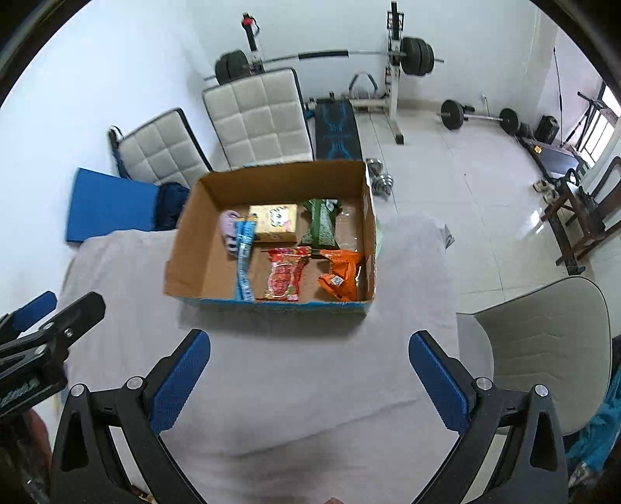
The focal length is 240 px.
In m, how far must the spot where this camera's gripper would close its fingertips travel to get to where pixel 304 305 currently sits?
0.197

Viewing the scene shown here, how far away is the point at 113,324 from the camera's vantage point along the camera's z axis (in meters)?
0.447

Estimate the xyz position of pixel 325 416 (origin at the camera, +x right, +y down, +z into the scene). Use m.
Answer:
(0.026, 0.247, 0.330)

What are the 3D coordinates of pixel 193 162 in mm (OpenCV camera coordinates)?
(-514, -453, 913)

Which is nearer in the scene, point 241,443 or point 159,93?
point 241,443

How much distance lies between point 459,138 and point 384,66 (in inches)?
34.31

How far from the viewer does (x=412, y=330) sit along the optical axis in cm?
36.9

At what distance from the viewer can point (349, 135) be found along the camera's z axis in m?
1.385

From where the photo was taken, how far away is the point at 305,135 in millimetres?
925

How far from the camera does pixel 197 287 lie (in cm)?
43.6

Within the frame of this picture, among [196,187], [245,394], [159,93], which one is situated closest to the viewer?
[245,394]

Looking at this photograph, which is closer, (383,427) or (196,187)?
(383,427)

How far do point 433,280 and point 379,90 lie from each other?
192.8 centimetres

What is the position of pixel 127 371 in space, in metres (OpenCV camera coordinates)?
(-0.421, 0.250, 0.393)

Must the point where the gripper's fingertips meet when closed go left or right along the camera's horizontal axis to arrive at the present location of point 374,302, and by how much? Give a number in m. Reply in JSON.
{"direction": "right", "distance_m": 0.112}

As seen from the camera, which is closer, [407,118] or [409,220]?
[409,220]

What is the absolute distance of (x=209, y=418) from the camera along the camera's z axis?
344 millimetres

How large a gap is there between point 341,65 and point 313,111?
472mm

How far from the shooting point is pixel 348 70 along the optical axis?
1.431 metres

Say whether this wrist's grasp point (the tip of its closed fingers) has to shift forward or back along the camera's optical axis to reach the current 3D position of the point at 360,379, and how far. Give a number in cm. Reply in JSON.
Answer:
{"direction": "forward", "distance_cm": 22.0}

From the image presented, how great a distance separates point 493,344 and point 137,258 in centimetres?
107.1

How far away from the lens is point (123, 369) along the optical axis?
1.300 ft

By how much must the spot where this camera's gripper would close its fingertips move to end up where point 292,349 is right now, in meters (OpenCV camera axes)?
(-0.030, 0.109, 0.256)

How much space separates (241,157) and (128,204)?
1.843 ft

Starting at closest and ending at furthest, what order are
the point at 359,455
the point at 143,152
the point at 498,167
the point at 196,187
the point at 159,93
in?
1. the point at 359,455
2. the point at 196,187
3. the point at 143,152
4. the point at 159,93
5. the point at 498,167

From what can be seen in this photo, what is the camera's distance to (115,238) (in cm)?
55.9

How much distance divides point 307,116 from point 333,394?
6.288 ft
